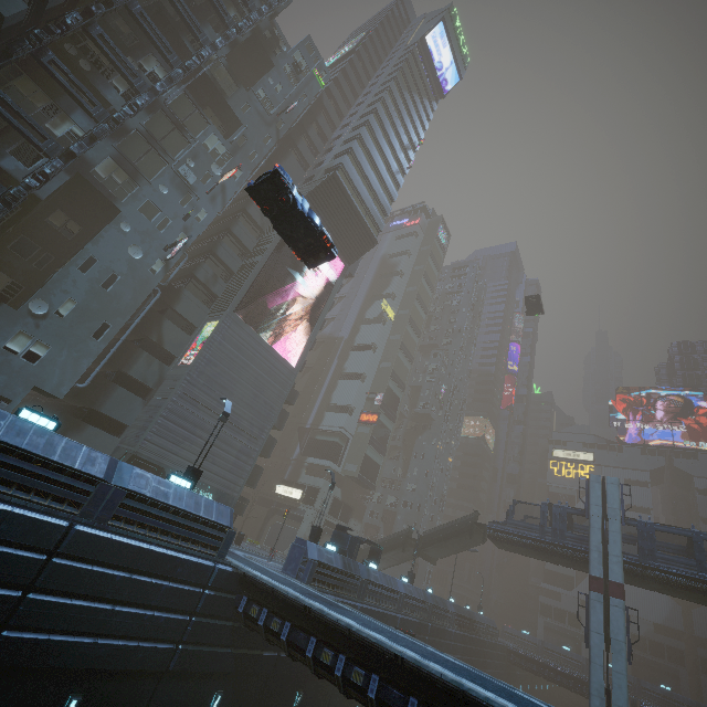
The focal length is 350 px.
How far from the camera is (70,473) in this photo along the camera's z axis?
11.5 meters

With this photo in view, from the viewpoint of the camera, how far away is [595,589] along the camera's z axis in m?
26.8

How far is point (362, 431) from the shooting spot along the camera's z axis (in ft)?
178

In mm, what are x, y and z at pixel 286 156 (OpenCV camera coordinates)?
(-7285, -21493, 38531)

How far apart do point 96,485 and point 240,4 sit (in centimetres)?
4160

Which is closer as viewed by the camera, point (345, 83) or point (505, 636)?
point (345, 83)

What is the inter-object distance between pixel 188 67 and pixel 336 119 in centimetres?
2383

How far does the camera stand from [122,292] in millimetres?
23828

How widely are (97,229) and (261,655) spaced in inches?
1168

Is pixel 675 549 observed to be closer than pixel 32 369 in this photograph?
No

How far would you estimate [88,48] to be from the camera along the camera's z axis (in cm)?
2303

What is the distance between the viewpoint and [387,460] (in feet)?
233

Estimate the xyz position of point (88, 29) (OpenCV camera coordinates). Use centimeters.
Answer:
(-1595, -1955, 2131)

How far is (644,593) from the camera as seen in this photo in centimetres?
7156

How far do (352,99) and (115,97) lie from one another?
114 ft

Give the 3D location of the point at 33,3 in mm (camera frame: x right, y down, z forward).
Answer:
(-17599, -19240, 19453)

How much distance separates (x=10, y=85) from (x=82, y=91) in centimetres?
339

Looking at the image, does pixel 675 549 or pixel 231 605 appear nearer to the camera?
pixel 231 605

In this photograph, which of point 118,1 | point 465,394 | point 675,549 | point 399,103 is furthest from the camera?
point 465,394

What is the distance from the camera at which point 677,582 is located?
25.9 m

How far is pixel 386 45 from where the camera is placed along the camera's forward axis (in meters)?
57.2

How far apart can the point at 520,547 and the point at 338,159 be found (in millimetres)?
42235

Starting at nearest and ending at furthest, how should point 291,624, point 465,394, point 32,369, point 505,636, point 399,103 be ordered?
point 291,624
point 32,369
point 399,103
point 505,636
point 465,394
